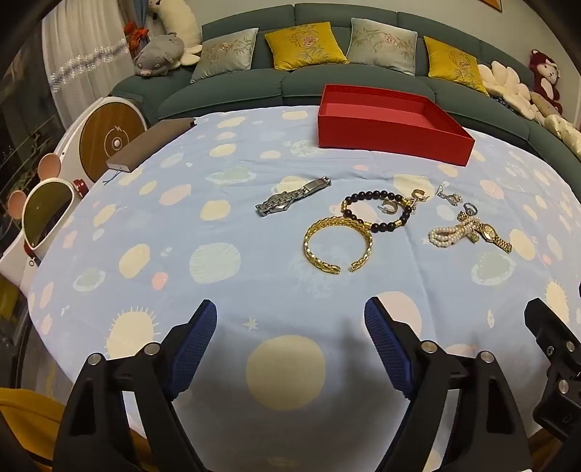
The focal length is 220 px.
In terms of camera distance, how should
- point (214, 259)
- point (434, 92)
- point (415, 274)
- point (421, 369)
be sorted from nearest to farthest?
point (421, 369), point (415, 274), point (214, 259), point (434, 92)

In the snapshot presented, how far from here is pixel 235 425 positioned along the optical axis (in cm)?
10.4

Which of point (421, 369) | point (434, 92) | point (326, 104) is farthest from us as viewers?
point (434, 92)

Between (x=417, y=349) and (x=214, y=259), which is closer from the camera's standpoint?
(x=417, y=349)

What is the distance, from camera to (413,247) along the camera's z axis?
179mm

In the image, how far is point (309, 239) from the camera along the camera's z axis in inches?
7.69

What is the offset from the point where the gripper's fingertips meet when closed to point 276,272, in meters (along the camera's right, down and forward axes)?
(-0.011, -0.013, 0.047)

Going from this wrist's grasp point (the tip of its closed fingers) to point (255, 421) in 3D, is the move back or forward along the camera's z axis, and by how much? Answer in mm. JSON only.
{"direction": "back", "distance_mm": 24}

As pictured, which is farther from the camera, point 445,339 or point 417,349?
point 445,339

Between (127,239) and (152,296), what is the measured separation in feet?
0.34

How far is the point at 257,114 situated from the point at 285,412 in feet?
1.67

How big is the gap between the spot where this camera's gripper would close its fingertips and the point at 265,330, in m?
0.04

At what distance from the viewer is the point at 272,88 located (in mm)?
817

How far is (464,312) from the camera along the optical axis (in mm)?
134

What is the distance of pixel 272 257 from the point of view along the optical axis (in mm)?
186

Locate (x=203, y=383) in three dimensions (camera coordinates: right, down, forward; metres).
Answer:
(-0.060, 0.095, 0.124)

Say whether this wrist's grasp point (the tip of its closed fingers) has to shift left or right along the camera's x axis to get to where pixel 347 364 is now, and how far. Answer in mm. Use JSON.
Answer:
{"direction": "right", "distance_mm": 36}

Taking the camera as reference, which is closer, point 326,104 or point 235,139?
point 235,139

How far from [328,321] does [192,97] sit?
46.81 inches

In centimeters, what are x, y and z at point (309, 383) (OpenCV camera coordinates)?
(1.1, 8.7, 12.2)

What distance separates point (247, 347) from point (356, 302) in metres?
0.08

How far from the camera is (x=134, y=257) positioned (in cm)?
20.0

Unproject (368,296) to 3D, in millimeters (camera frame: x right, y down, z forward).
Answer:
(56, 39, 156)

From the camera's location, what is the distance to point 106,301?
16.7cm

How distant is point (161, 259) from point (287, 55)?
4.219ft

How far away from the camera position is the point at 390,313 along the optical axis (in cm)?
14.5

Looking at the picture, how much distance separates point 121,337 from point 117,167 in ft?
1.29
